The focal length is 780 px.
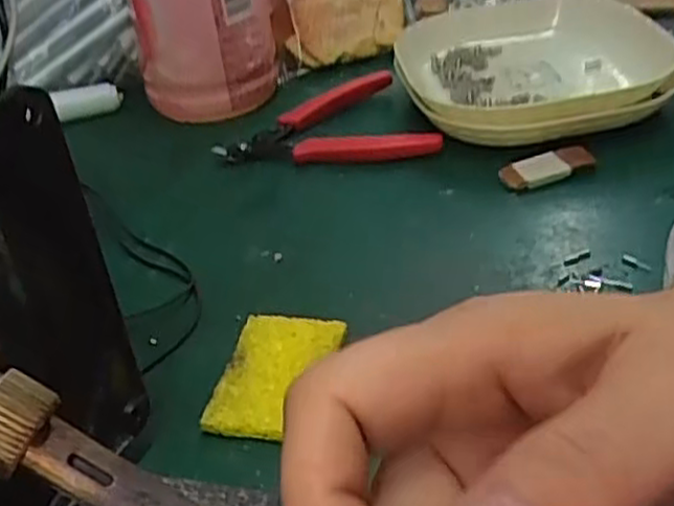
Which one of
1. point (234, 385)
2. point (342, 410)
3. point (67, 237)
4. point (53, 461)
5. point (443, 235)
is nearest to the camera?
point (53, 461)

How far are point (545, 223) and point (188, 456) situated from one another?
185 mm

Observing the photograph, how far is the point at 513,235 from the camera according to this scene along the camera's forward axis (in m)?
0.341

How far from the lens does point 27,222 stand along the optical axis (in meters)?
0.212

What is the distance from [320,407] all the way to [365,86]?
34.0cm

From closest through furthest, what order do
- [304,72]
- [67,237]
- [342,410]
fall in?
[342,410] < [67,237] < [304,72]

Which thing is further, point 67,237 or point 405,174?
point 405,174

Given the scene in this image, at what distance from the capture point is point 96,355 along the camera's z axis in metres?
0.237

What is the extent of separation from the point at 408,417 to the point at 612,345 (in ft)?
0.137

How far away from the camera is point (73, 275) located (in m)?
0.224

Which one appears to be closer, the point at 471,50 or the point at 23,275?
the point at 23,275

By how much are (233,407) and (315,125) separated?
0.722 feet

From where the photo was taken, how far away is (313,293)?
13.04 inches

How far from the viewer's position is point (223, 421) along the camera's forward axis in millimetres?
263

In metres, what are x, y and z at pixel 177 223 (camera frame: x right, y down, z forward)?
(-0.077, -0.014, 0.379)

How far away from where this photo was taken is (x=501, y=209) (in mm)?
362

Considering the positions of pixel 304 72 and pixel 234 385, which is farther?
pixel 304 72

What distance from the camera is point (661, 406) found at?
0.453 ft

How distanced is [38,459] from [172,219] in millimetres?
283

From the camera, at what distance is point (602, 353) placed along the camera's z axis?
0.152 metres

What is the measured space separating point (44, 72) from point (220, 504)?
1.139 feet

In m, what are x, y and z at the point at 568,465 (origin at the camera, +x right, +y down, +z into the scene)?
(0.038, 0.035, 0.127)

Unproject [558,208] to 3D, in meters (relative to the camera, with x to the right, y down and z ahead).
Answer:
(0.101, -0.020, 0.358)
